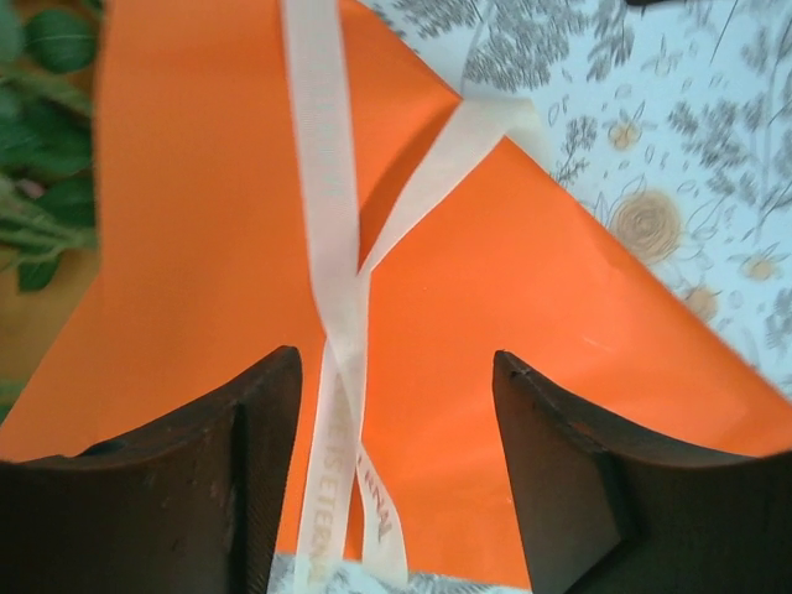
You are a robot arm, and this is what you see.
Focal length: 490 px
Tell the distance of the fingers tips to the printed ribbon at (479, 124). Report lengths in cm. 13.0 centimeters.
The orange paper at (202, 287): how far in front of the fingers, along the direction the hand points in cm? 6.8 centimeters.
Looking down from my wrist, is the orange paper at (202, 287) off to my left? (yes/no) Yes.
